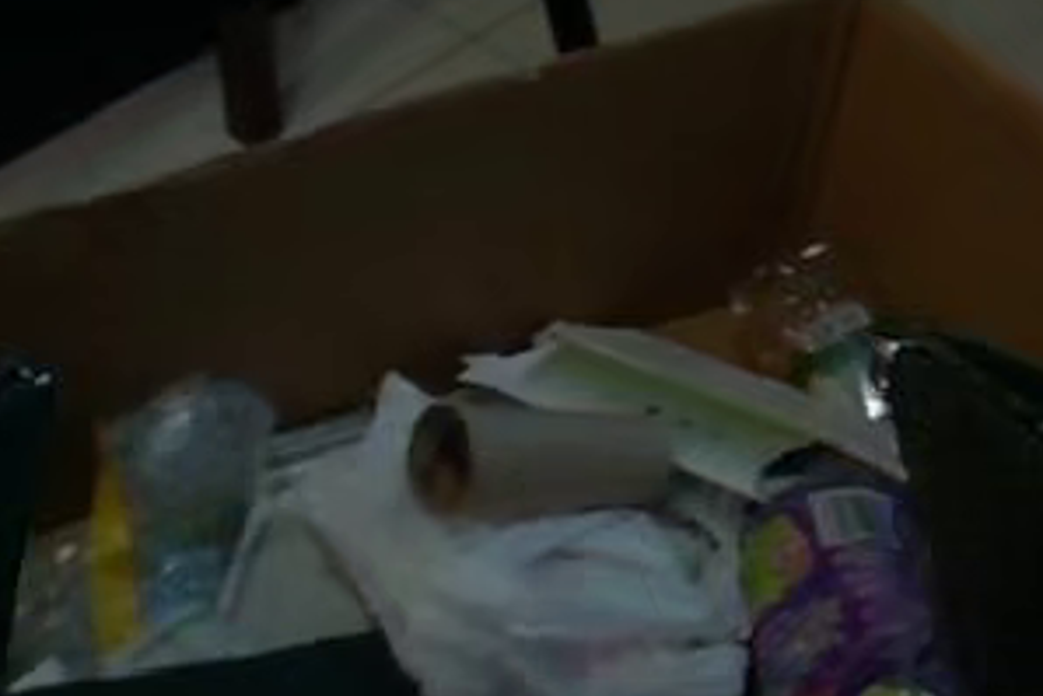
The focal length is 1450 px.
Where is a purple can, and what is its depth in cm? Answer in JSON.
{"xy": [855, 694], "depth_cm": 46.5}
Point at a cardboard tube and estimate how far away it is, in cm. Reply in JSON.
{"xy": [481, 463], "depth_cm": 49.5}
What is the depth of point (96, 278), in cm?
54.2
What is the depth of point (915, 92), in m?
0.584
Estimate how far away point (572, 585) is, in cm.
48.8
